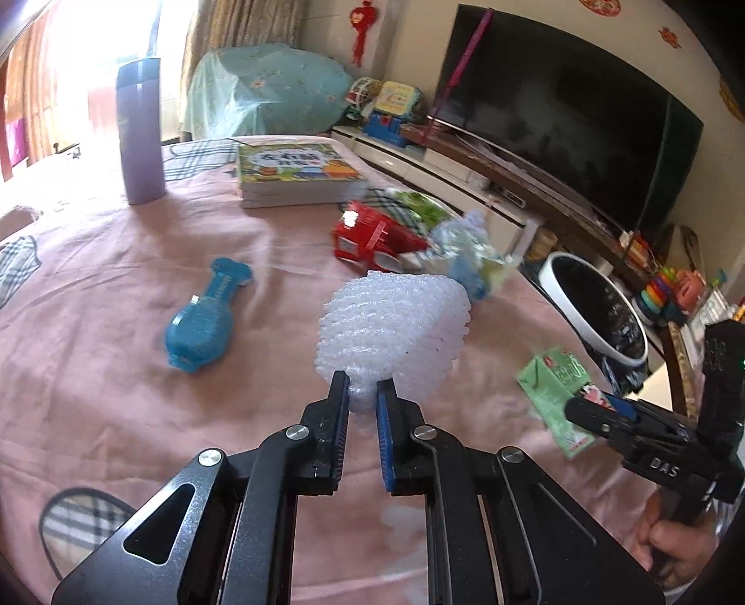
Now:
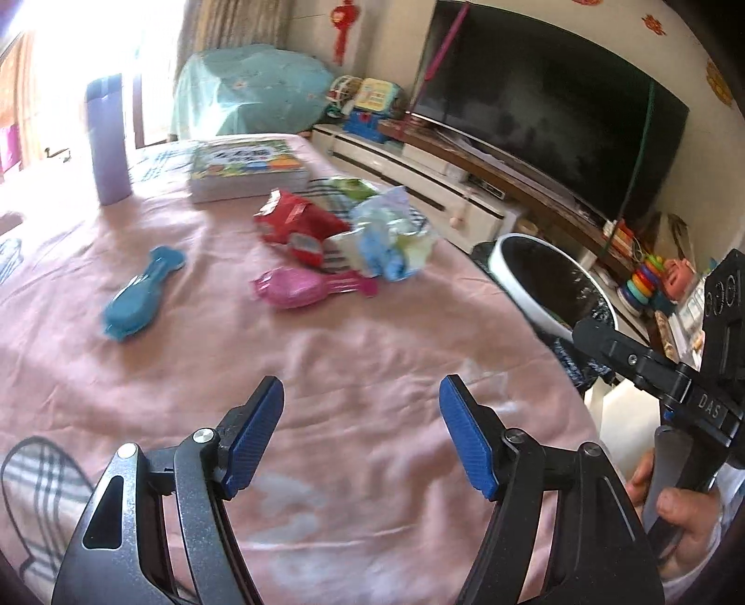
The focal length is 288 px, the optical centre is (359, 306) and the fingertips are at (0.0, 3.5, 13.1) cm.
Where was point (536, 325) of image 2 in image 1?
[587, 343]
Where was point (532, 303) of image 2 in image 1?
[583, 322]
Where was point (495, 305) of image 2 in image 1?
[555, 326]
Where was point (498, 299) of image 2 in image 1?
[557, 319]
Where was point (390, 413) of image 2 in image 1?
[488, 433]
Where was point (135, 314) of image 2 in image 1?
[209, 341]
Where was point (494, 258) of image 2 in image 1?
[545, 278]
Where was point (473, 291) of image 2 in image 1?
[535, 312]
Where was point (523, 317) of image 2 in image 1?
[577, 336]
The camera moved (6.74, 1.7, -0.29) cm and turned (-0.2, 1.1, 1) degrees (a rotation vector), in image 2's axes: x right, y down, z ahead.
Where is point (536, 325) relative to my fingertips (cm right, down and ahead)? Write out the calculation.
In image 1: (587, 343)
Lens distortion: too large to triangulate
Depth ≈ 24.1 cm
Right of the camera ≈ 17.2 cm
Down from the camera ≈ 1.8 cm
Offset = (right, down, depth) − fingertips = (17.2, 1.8, 24.1) − (0.0, 3.5, 13.1) = (17.2, -1.7, 11.0) cm
Is that point where the fingertips would close? no
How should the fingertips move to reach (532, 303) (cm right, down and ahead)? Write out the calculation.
In image 1: (583, 322)
Lens distortion: too large to triangulate
Depth ≈ 24.3 cm
Right of the camera ≈ 16.8 cm
Down from the camera ≈ -0.3 cm
Offset = (right, down, depth) − fingertips = (16.8, -0.3, 24.3) − (0.0, 3.5, 13.1) = (16.8, -3.8, 11.2) cm
Is that point where the fingertips would close? no
